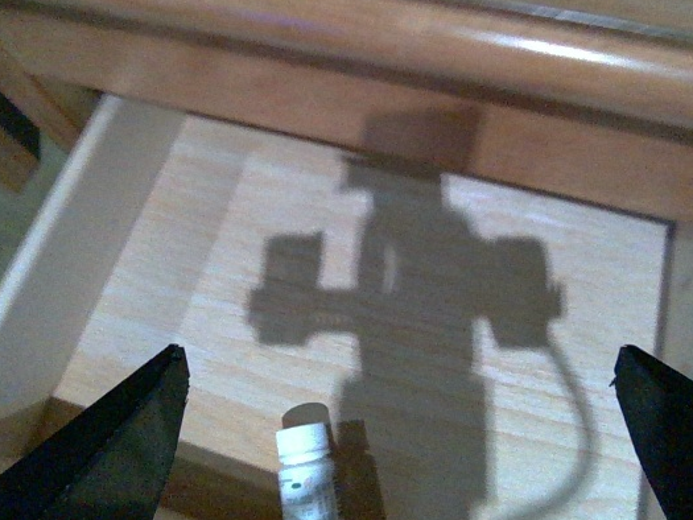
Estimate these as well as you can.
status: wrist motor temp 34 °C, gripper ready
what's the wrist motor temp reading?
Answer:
The wrist motor temp is 34 °C.
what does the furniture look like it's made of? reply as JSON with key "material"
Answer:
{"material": "wood"}
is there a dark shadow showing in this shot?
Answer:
Yes, a large dark shadow is visible.
Does the spot at pixel <222, 205> or the medicine bottle at <309, 494> sit farther from the camera?
Answer:
the spot at pixel <222, 205>
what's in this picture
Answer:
An open wooden drawer with a big shadow across it, a small white bottle near the bottom, and dark gripper fingers at both sides.
